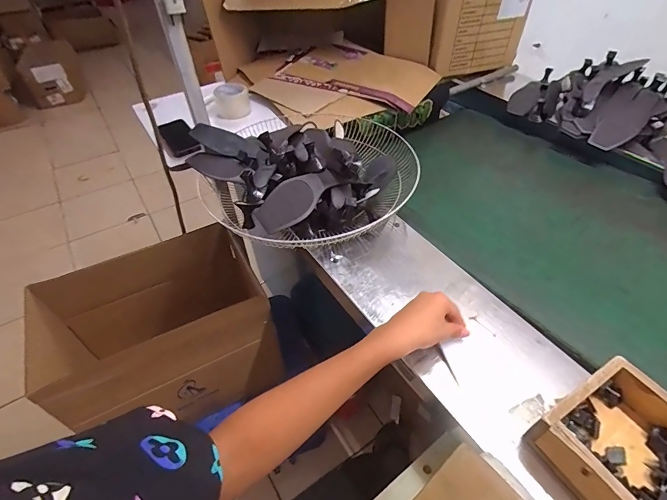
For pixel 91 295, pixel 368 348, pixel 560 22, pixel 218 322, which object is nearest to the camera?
pixel 368 348

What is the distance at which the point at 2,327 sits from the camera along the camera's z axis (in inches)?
60.29

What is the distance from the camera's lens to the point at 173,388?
0.812 metres

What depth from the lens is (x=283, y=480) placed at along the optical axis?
44.98 inches

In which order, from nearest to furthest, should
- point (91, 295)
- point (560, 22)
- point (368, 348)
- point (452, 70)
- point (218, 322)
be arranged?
1. point (368, 348)
2. point (218, 322)
3. point (91, 295)
4. point (452, 70)
5. point (560, 22)

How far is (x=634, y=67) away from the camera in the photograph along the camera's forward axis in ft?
3.022

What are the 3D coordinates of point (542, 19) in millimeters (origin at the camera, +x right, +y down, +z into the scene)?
(985, -1082, 1730)

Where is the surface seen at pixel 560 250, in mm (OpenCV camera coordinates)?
(452, 1, 734)

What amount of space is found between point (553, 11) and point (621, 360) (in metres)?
1.858

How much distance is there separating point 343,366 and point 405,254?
11.90 inches

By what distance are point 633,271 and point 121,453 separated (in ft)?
2.742

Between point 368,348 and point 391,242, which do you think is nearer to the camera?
point 368,348

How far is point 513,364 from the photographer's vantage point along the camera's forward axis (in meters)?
0.517

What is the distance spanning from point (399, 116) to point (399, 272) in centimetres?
54.7

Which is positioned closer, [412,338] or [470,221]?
[412,338]

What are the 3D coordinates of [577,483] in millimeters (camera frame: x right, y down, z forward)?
(254, 243, 383)

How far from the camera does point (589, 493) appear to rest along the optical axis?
14.82 inches

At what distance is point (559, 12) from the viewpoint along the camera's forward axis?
1.663 meters

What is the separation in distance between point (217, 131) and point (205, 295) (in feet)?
1.563

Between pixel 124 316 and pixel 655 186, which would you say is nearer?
pixel 655 186

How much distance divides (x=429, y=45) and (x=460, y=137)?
0.301 m

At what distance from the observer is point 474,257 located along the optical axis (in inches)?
29.12

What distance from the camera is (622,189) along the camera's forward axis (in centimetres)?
79.4
